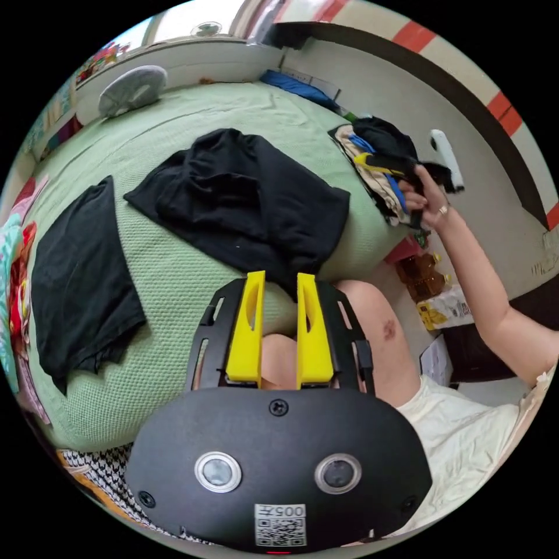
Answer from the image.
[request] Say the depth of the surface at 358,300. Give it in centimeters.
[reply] ~26.9 centimetres
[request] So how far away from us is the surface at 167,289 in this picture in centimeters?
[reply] ~23.4 centimetres
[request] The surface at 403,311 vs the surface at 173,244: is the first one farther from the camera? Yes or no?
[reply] yes
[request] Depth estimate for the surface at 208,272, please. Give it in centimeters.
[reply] ~26.1 centimetres
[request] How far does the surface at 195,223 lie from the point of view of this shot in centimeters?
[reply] ~26.2 centimetres
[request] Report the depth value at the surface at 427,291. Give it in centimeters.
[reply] ~108.6 centimetres
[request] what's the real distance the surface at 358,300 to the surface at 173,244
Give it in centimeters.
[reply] ~34.8 centimetres
